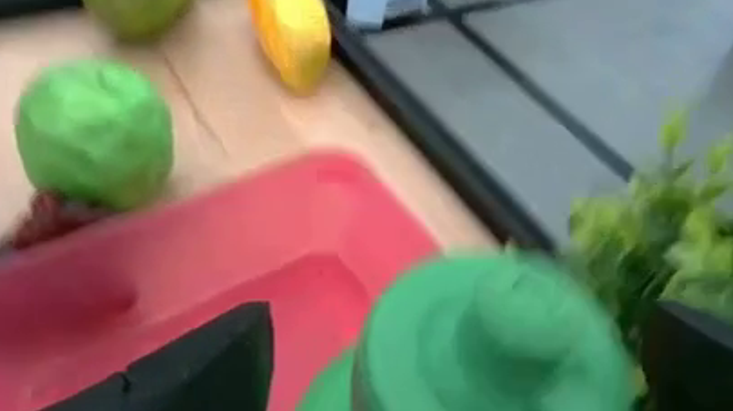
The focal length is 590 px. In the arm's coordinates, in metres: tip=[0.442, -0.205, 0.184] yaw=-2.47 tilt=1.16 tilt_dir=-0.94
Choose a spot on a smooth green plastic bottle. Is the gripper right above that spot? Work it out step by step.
Smooth green plastic bottle: at (478, 410)
Going straight down, the gripper lands at: (455, 323)
Gap right in the image ≈ 0.001 m
Gap up in the image ≈ -0.021 m
Image right, in the arm's axes = (cos(yaw), sin(yaw)) = (cos(-2.47), sin(-2.47)) = (-0.783, -0.622)
Image up, in the arm's axes = (-sin(yaw), cos(yaw)) = (0.622, -0.783)
Move = gap right × image right + gap up × image up = 0.001 × (-0.783, -0.622) + (-0.021) × (0.622, -0.783) = (-0.014, 0.016) m
New position = tip + move = (0.442, -0.205) + (-0.014, 0.016) = (0.428, -0.189) m
Distance to move = √((-0.014)² + 0.016²) = 0.021 m
Lined up (within 0.02 m)? 0.021 ≥ 0.02, so no
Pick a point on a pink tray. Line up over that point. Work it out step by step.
Pink tray: at (180, 285)
Going straight down, the gripper lands at: (455, 323)
Gap right in the image ≈ -0.104 m
Gap up in the image ≈ 0.117 m
Image right, in the arm's axes = (cos(yaw), sin(yaw)) = (cos(-2.47), sin(-2.47)) = (-0.783, -0.622)
Image up, in the arm's axes = (-sin(yaw), cos(yaw)) = (0.622, -0.783)
Move = gap right × image right + gap up × image up = -0.104 × (-0.783, -0.622) + 0.117 × (0.622, -0.783) = (0.154, -0.027) m
New position = tip + move = (0.442, -0.205) + (0.154, -0.027) = (0.596, -0.232) m
Distance to move = √(0.154² + (-0.027)²) = 0.156 m
Lined up before moving (within 0.02 m)? 0.156 ≥ 0.02, so no
